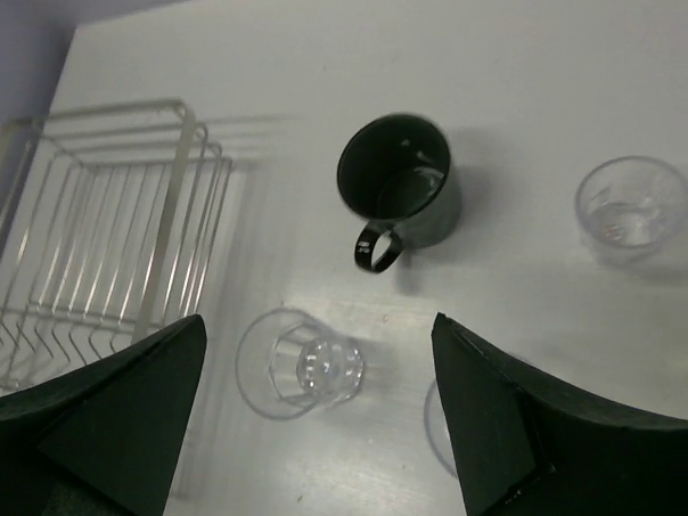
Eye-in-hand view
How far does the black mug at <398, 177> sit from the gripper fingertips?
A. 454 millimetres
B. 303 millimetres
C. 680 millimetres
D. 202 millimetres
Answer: B
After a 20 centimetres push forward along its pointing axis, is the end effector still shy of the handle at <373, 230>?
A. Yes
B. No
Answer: B
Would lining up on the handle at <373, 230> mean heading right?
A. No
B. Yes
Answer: B
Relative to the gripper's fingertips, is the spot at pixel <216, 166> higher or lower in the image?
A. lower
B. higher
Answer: B
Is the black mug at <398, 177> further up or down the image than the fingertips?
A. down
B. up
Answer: B
